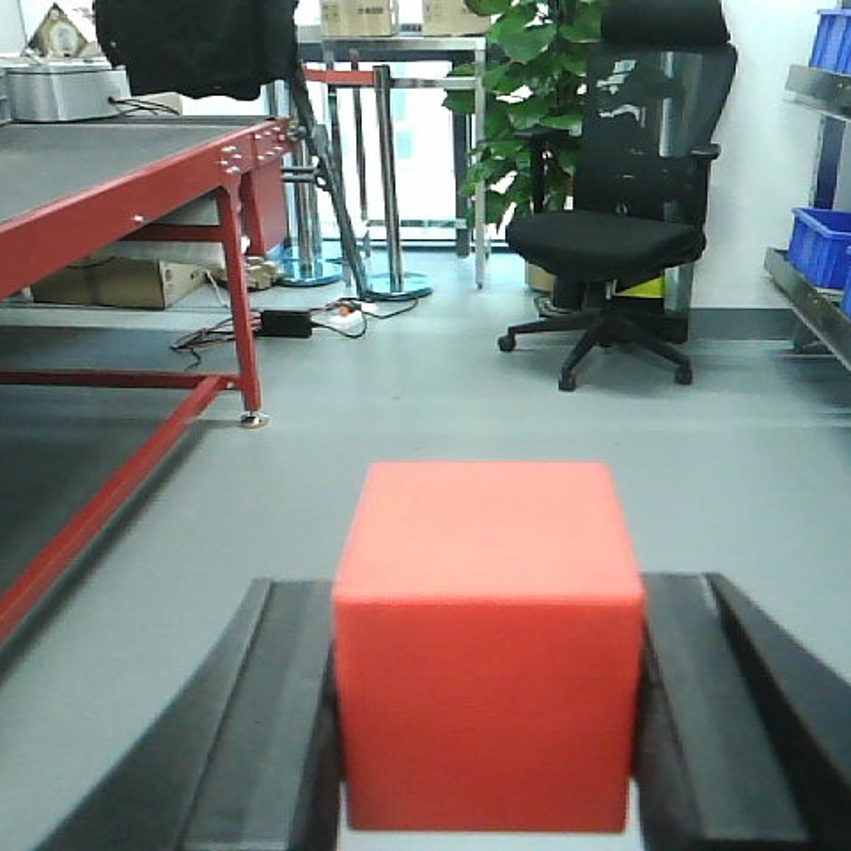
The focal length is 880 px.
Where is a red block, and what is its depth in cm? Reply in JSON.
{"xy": [490, 594], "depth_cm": 8.7}
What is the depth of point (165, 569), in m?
1.82
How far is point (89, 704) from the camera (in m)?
1.45
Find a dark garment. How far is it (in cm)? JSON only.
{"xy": [199, 48], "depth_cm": 244.6}
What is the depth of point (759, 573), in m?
1.80
